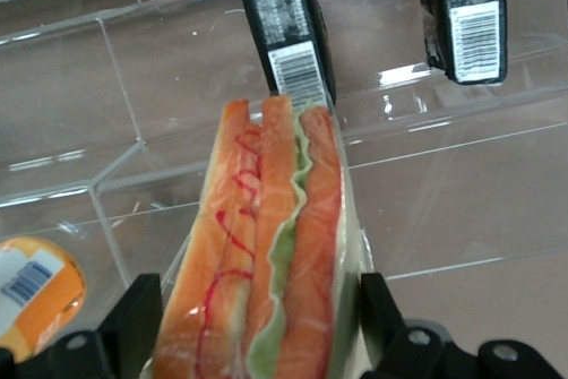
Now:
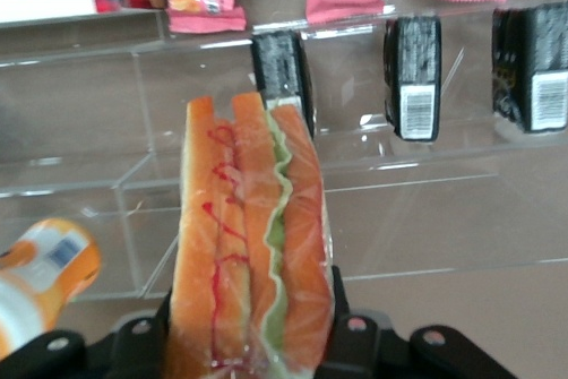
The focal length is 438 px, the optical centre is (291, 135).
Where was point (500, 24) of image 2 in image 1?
out of view
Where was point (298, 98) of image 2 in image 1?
[309, 44]
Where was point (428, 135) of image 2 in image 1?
[494, 73]
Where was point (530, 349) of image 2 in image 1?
out of view
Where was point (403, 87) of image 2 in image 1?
[453, 9]
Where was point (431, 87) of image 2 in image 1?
[494, 4]
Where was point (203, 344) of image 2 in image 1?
moved
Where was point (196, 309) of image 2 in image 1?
moved
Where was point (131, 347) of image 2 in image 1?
on the gripper
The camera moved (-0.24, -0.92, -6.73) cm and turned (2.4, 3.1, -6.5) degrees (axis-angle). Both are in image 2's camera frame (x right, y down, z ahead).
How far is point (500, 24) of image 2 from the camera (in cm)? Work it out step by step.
In image 1: out of view, so can't triangulate
Depth by eye ≈ 27.3 cm
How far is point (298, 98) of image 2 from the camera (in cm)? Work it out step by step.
In image 1: (309, 44)
Lens distortion: small
With the camera's turn undone = (309, 44) rotated by (-2.4, -3.1, 6.5) degrees = (294, 64)
Disparity in y = 64 - 98 = -34 px
Pixels from centre = 64 - 135 = -71 px
Depth = (focal length × move down - pixels from centre × move ahead) / disparity = (438 × (-0.92) - (-71) × (-6.73)) / (-34) = (-402.96 - 477.83) / (-34) = -880.79 / (-34) = 25.9 cm
